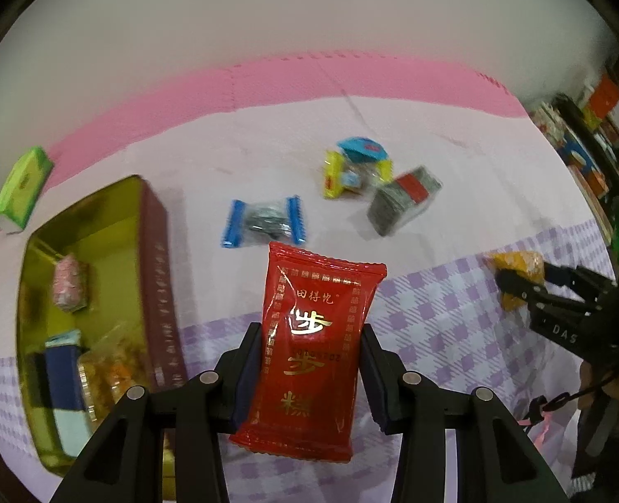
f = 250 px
In camera coordinates, pixel <460, 86> has a depth of 35 cm.
Pixel <434, 108> sits 30 cm from the camera.
A string stretched from pixel <488, 295> to pixel <236, 175> would measure 26 cm.
From the lens, pixel <227, 88> is about 30 cm away.
The camera depth at pixel <405, 347> is 16 cm.
Pixel <236, 175> appears at a camera distance of 22 cm.
Pixel <488, 295> is at a depth of 18 cm.
